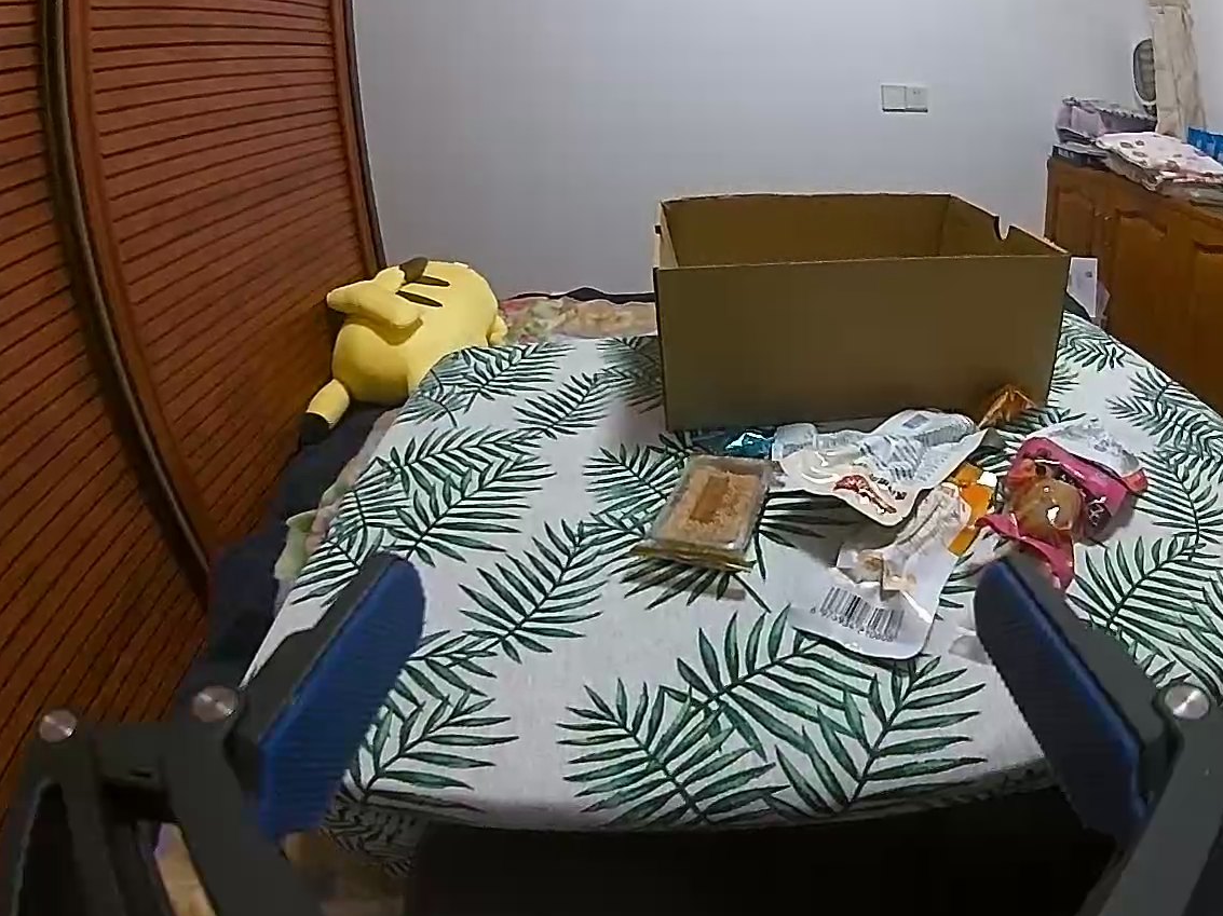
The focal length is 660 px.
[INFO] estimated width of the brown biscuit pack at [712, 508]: 51 millimeters.
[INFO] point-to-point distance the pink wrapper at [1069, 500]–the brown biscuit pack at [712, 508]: 200 millimeters.
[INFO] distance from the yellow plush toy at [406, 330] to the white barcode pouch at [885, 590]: 921 millimeters.
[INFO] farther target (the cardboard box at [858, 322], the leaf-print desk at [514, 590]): The cardboard box.
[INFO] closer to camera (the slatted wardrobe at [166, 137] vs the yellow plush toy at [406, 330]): The slatted wardrobe.
